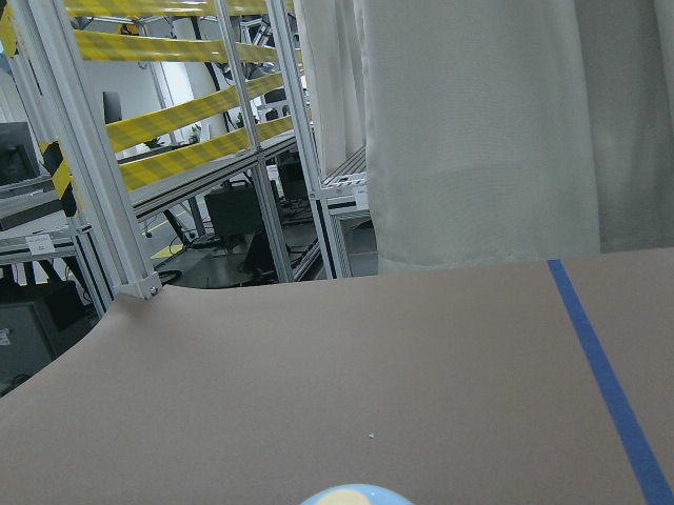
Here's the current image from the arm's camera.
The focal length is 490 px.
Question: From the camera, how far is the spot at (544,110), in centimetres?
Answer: That's 86.6 cm.

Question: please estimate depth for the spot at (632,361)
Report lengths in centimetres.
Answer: 26.9 cm from the camera.

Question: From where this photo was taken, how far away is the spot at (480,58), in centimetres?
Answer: The camera is 88.1 cm from the spot at (480,58).

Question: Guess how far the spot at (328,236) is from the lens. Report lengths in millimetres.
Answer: Looks like 1098 mm.

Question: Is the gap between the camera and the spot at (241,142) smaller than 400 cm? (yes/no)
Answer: yes

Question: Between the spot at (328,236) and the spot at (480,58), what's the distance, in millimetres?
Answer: roughly 472 mm

